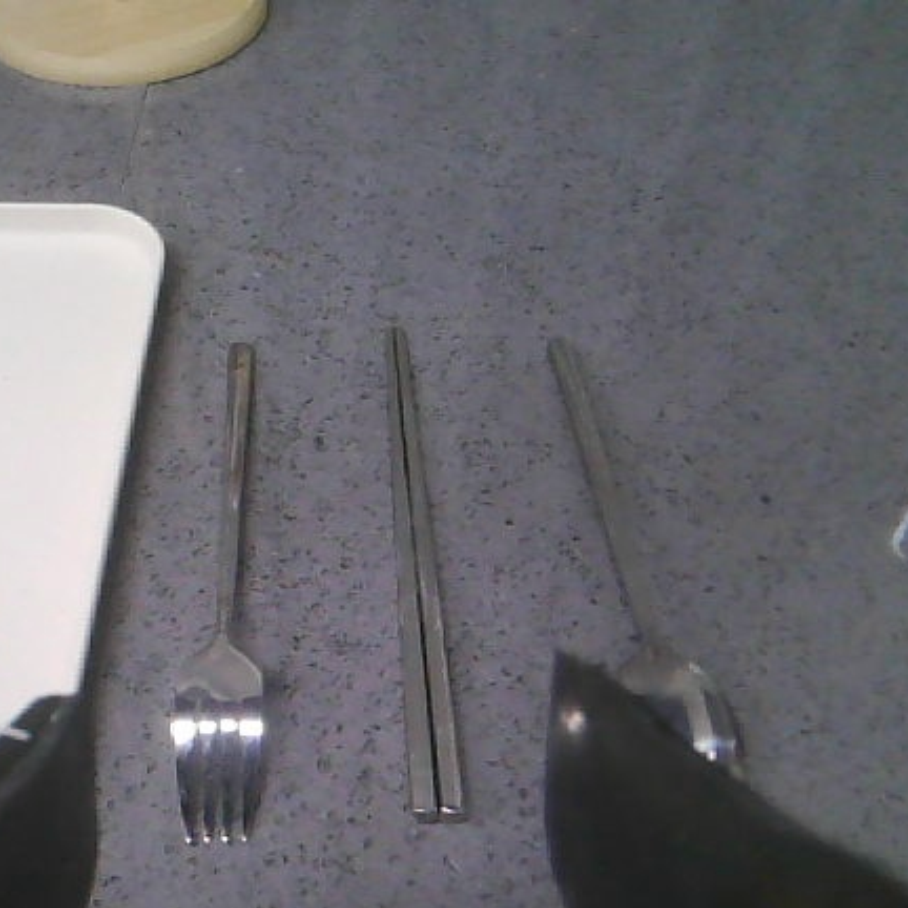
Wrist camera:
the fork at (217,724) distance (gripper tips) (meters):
0.172
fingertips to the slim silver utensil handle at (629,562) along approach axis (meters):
0.189
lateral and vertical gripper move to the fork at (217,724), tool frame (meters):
left by 0.028; down by 0.091
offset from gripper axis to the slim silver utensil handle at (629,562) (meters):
right by 0.094; down by 0.063
